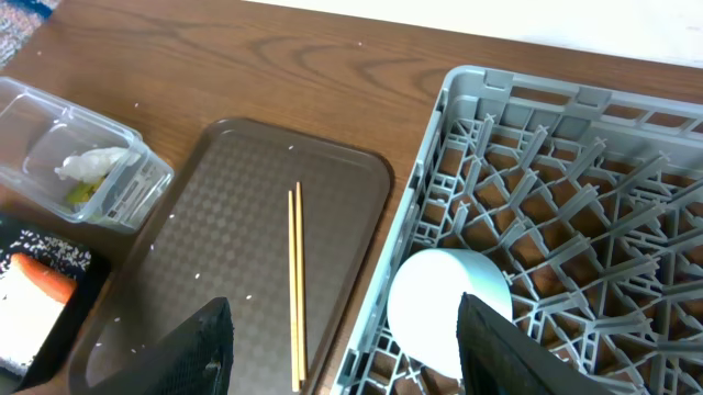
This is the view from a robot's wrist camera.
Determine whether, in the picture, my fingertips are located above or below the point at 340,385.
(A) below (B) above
B
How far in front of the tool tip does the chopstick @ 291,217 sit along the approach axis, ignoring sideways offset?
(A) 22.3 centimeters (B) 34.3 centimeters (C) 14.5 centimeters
B
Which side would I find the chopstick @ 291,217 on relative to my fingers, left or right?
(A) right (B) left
B
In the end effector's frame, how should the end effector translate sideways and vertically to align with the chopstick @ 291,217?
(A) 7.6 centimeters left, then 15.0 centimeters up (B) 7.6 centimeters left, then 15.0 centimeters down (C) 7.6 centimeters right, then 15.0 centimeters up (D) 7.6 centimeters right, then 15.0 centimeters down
B
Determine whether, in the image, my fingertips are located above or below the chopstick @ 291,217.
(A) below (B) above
A
